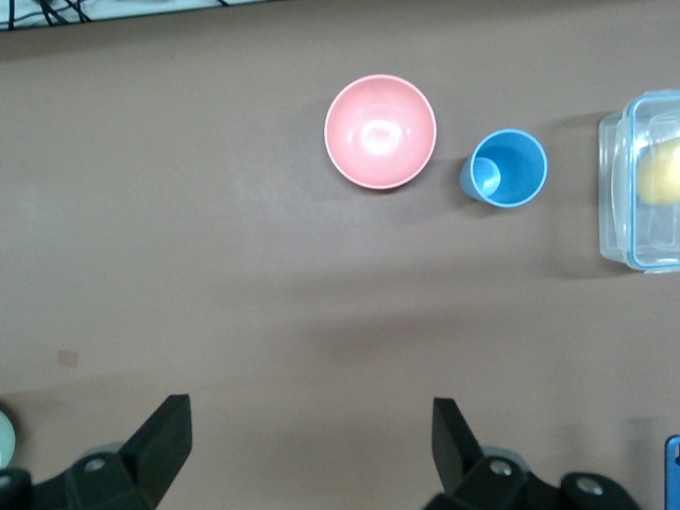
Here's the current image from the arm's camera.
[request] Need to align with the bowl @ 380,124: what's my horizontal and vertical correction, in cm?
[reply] 6.4 right; 18.7 up
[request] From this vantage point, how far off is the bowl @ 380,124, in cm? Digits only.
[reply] 53.4
